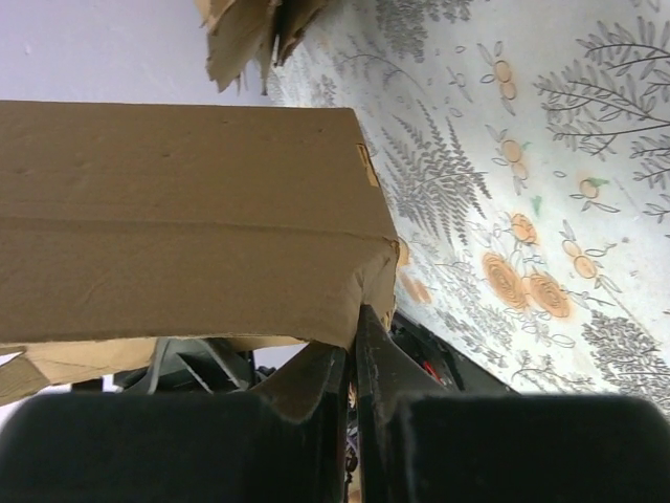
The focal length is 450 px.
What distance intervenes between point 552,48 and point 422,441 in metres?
0.16

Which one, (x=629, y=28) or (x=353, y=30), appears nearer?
(x=629, y=28)

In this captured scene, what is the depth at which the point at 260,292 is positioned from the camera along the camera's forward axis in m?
0.12

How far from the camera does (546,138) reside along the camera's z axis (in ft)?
0.58

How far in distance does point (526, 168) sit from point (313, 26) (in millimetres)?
233

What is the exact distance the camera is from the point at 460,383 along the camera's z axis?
0.47 meters

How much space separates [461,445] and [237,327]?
9.1 cm

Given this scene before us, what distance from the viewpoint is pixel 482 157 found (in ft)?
0.74

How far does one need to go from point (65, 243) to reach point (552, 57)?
0.17 m

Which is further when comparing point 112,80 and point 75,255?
point 112,80

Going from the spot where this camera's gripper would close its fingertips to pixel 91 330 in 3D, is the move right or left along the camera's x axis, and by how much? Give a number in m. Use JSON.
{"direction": "left", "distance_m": 0.065}

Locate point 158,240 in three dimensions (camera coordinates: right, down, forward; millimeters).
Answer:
(-51, -3, 134)

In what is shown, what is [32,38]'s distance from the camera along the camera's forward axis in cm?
67.2

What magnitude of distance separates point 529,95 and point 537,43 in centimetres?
2.2

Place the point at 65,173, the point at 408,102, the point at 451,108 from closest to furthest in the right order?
the point at 65,173 → the point at 451,108 → the point at 408,102

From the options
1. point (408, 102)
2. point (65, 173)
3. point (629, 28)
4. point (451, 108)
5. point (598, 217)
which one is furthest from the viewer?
point (408, 102)

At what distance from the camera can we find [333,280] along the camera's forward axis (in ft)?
0.42

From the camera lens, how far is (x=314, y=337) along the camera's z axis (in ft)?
0.37

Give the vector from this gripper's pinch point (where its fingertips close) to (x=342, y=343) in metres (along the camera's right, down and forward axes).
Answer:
(-0.004, 0.001, -0.043)

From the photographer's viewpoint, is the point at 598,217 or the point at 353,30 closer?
the point at 598,217

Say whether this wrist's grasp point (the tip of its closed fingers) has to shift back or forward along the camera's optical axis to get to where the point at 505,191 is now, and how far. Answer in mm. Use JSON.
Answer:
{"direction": "forward", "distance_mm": 74}

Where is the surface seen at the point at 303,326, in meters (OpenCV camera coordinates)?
(-0.008, 0.019, 0.115)

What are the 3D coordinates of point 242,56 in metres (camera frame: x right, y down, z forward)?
(-0.072, -0.151, 0.355)

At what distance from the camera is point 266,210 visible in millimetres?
147

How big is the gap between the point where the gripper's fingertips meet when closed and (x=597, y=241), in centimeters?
10.7

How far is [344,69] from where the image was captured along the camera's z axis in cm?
33.9

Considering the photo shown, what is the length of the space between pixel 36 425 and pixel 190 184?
12.7 cm
